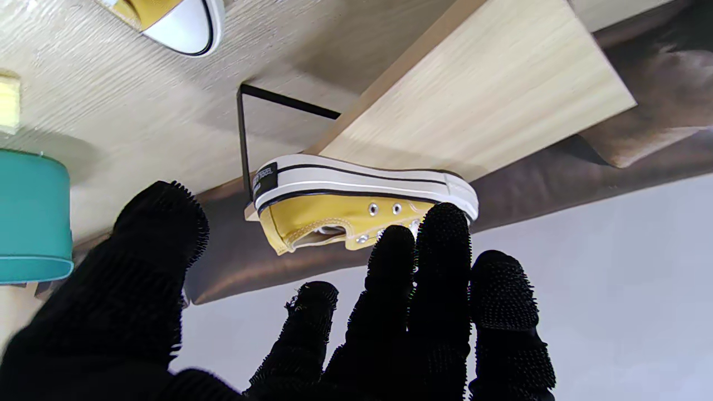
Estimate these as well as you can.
(1) For this photo, is the point at (460,138) or the point at (138,89) closer to the camera?
Solution: The point at (460,138).
(2) For this photo, is the point at (136,50) or the point at (391,123) closer to the camera?
Solution: The point at (391,123).
(3) For this photo, is the point at (565,42) or the point at (520,167) closer to the camera?
Solution: The point at (565,42).
